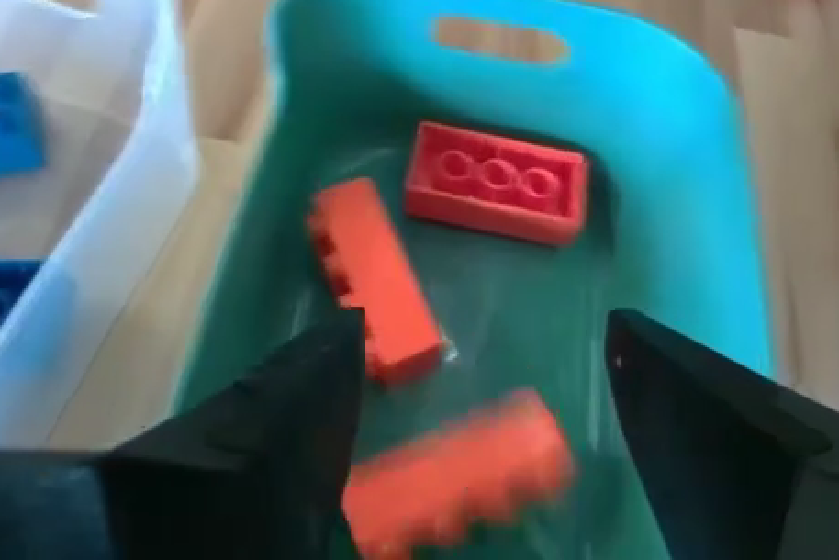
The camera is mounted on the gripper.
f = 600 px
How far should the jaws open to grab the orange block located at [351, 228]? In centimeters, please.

Around 2.5 cm.

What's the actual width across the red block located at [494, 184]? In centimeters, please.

Around 3.6 cm.

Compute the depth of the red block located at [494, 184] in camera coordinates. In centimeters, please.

Around 22.8 cm.

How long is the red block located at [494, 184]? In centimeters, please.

Around 6.7 cm.

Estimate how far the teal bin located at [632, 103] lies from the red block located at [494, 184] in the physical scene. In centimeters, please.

Around 5.7 cm.

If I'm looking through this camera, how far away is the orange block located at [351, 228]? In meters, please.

Around 0.196 m.

